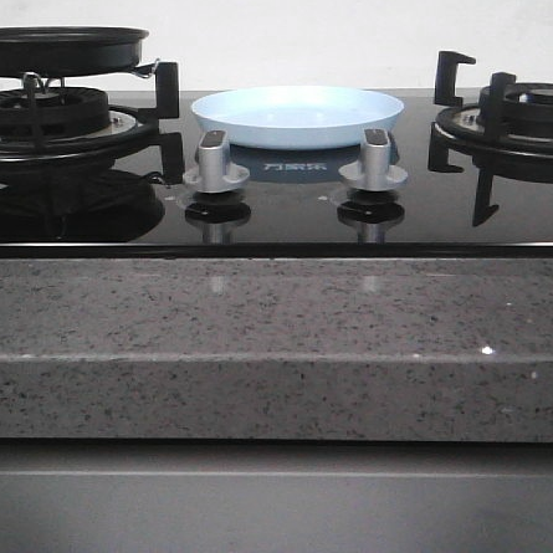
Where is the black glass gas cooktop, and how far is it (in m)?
(293, 204), 0.848 m
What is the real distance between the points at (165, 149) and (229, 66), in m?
0.264
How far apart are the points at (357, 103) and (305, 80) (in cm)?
20.8
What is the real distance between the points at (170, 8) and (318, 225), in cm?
34.1
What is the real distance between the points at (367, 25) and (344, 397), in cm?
62.5
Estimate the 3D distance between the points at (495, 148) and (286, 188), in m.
0.407
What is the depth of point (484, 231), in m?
0.854
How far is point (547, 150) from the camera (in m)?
0.448
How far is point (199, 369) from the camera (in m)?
0.237
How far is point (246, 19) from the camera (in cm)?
75.9
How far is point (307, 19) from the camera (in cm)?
75.5
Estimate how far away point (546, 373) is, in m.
0.233
